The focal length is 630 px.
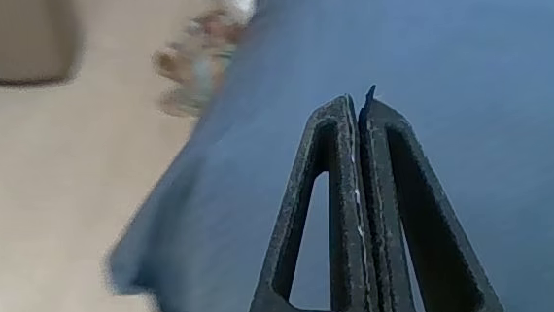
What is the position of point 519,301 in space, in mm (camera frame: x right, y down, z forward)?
(118, 71, 301)

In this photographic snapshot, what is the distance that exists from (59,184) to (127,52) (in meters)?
0.342

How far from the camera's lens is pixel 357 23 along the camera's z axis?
1.228 ft

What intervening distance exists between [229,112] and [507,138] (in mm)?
150

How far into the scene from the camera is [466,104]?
34.2cm

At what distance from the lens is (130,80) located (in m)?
1.315

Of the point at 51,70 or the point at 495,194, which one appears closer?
the point at 495,194

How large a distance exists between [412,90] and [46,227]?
0.919 metres

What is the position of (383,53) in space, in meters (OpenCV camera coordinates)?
(0.061, -0.059, 0.359)

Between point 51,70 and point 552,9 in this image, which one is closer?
point 552,9

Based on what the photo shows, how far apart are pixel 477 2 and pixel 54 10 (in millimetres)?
994

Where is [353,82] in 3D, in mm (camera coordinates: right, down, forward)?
(42, -41, 346)

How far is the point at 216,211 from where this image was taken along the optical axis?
32.9cm

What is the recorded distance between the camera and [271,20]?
0.388 metres

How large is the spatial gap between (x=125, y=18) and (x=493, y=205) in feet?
4.054

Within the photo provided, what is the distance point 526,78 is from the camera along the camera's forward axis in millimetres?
352

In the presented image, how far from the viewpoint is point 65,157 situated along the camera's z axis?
1.202 m

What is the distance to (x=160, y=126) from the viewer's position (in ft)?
4.083

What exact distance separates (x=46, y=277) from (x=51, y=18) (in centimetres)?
48.7

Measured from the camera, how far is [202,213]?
1.092 feet
